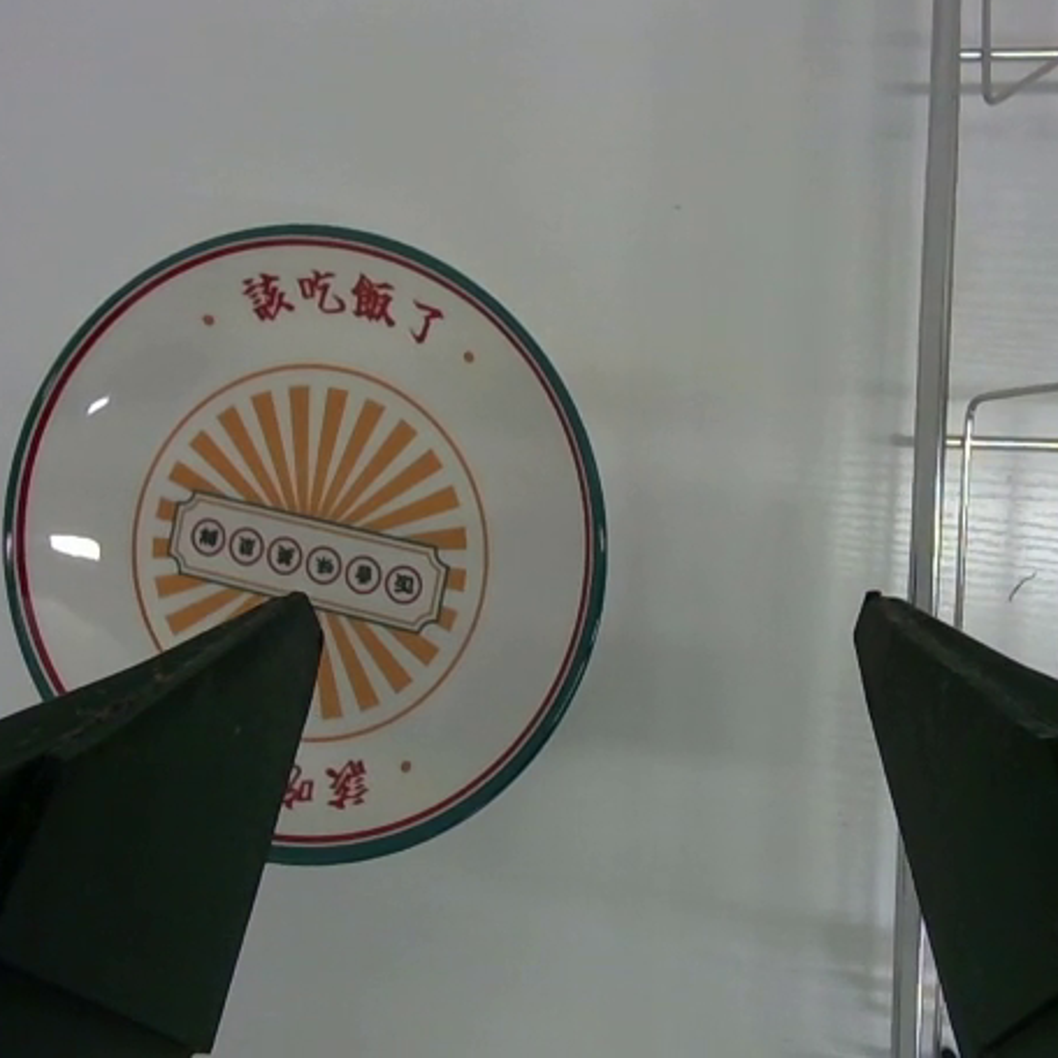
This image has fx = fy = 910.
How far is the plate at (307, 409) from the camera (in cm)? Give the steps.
Real span ≈ 19.7 cm
Edge pixels: (65, 351), (565, 706)
Apparent span = √((565 - 65)² + (706 - 351)²) = 613 px
Distance = focal length · real span / apparent span = 910 · 19.7 / 613 = 29.2 cm
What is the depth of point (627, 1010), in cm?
29.4
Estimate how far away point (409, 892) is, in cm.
30.2
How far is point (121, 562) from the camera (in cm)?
30.4
